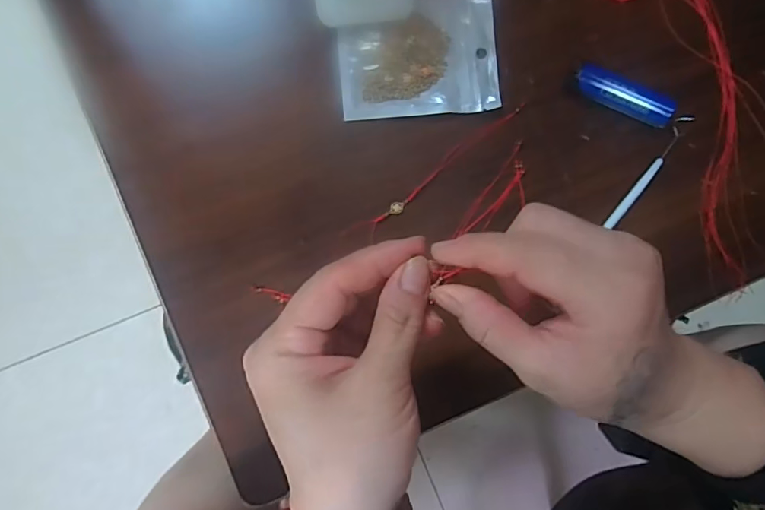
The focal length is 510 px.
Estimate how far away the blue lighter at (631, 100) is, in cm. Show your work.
Edges: (575, 74), (674, 117)
Physical size ≈ 7.6 cm
Size in the image = √((674 - 575)² + (117 - 74)²) = 108 px
Distance = focal length × physical size / size in the image = 510 × 7.6 / 108 = 35.9 cm
